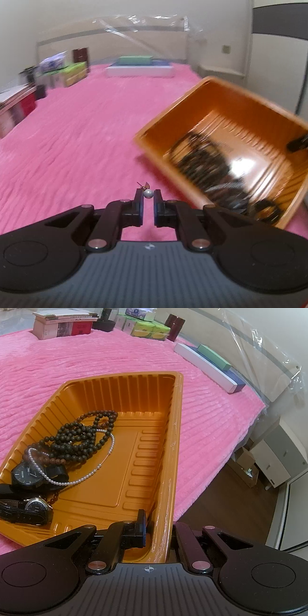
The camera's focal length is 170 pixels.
1. Say how far the surface at (52, 416) is from the watches at (30, 490).
I'd say 5.1 in.
2. Compute the depth of the surface at (97, 454) in camera coordinates.
9.2 in or so.
3. Say the depth of the surface at (225, 428).
Maybe 18.4 in.
4. Would you say the watches at (30, 490) or the surface at (164, 363) is farther from the camera?
The surface at (164, 363), by depth.
5. The surface at (141, 504) closer than 4 in to the lens? (yes/no)
no
6. For this image, determine the depth of the surface at (52, 416).
Depth: 9.4 in.
7. How far is the surface at (51, 365) from where the picture was taken?
It's roughly 13.6 in from the lens.
